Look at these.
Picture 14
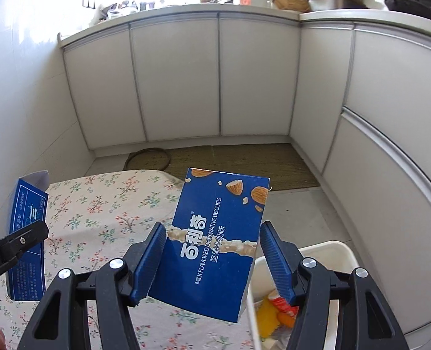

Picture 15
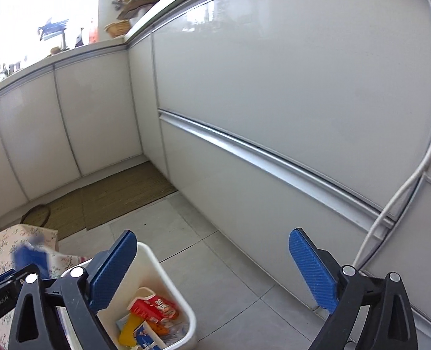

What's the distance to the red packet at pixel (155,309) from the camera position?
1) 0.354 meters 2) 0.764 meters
1
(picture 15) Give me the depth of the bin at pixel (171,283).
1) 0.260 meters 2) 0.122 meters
1
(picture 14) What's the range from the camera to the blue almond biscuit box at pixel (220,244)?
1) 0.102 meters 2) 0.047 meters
1
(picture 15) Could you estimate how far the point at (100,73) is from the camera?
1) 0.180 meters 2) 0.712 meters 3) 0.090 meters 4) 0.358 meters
2
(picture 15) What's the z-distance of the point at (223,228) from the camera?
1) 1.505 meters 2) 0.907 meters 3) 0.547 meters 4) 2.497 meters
3
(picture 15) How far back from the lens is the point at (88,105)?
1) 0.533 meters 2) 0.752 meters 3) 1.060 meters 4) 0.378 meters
2
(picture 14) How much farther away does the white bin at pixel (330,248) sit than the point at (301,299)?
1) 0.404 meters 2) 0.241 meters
2
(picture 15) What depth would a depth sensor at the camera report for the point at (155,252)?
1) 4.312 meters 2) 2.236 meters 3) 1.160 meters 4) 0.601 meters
4
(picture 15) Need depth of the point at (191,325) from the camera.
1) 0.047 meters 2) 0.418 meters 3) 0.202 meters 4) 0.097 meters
3
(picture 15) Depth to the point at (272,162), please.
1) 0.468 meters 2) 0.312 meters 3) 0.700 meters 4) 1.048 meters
2
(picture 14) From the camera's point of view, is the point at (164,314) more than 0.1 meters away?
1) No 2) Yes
2
